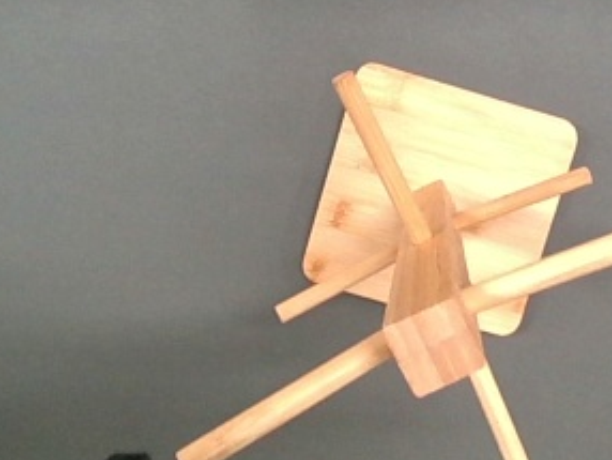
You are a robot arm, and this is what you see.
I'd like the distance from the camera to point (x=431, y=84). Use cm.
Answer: roughly 56.4 centimetres
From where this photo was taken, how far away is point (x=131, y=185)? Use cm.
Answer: roughly 61.6 centimetres
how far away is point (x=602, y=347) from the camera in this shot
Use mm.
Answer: roughly 585 millimetres
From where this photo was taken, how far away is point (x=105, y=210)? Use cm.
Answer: roughly 62.2 centimetres
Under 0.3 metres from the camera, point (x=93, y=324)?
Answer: no
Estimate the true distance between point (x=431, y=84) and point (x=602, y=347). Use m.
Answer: roughly 0.229 metres
